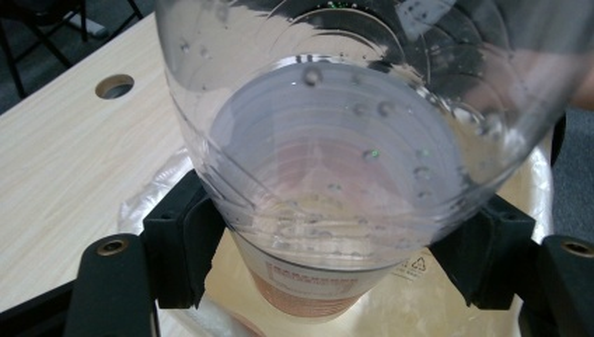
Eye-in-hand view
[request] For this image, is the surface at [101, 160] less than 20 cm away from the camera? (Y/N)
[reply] N
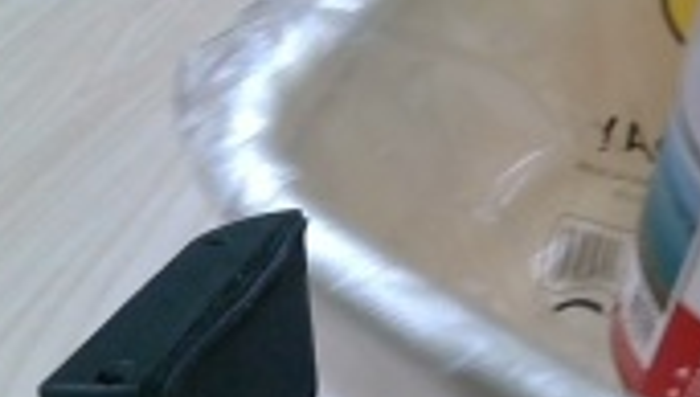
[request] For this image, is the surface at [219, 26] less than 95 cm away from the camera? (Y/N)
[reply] Y
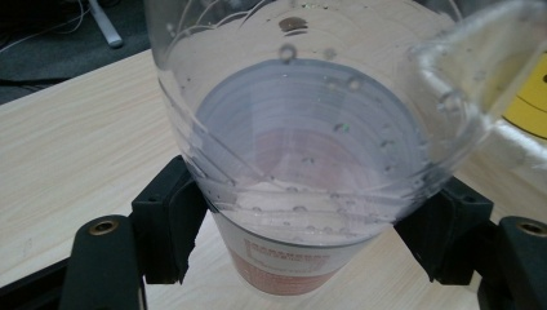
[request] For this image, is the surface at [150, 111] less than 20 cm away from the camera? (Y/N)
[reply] N
